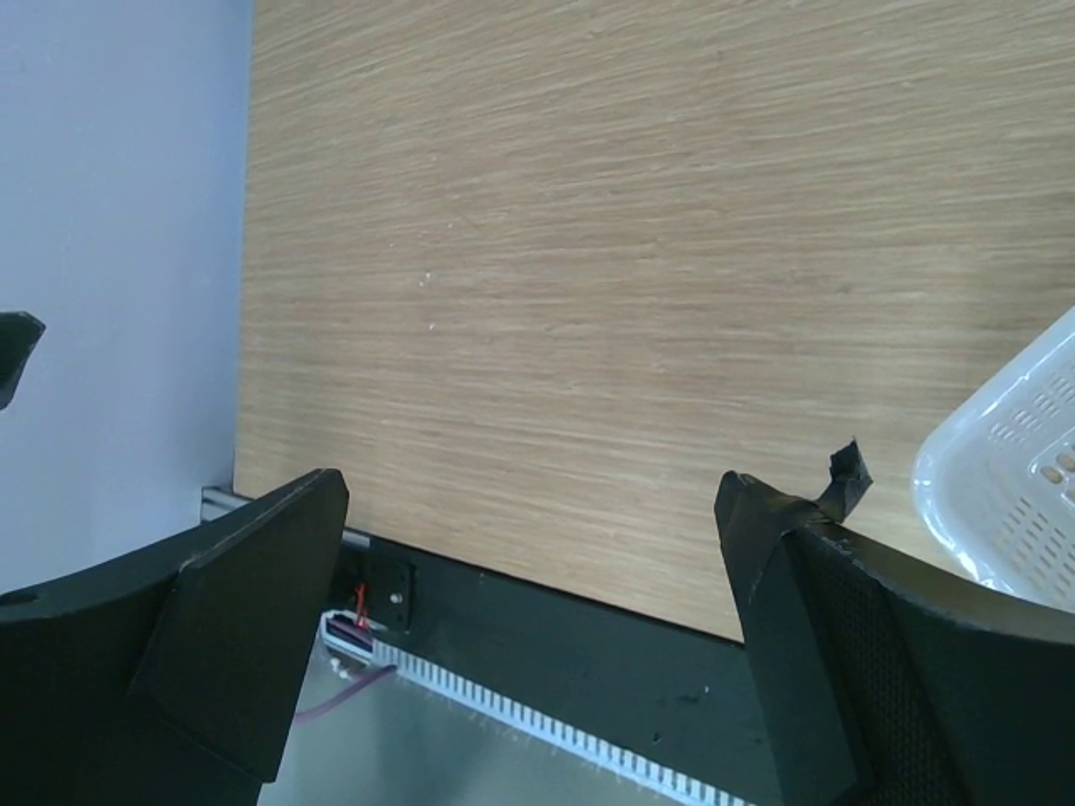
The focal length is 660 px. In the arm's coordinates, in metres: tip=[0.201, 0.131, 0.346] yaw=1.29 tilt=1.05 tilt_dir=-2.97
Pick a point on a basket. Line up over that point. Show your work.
Basket: pixel (995, 471)
Spot straight below the gripper: (849, 442)
Offset right in the image ≈ 0.079 m
Offset up in the image ≈ -0.011 m
Image right, in the arm's axes = (cos(yaw), sin(yaw)) = (cos(1.29), sin(1.29)) = (0.277, 0.961)
Image up, in the arm's axes = (-sin(yaw), cos(yaw)) = (-0.961, 0.277)
Move = offset right × image right + offset up × image up = 0.079 × (0.277, 0.961) + (-0.011) × (-0.961, 0.277) = (0.032, 0.073) m
Goal = tip + move = (0.201, 0.131) + (0.032, 0.073) = (0.233, 0.204) m
Distance to move = √(0.032² + 0.073²) = 0.080 m
Lined up to begin with (within 0.02 m)? 0.080 ≥ 0.02, so no
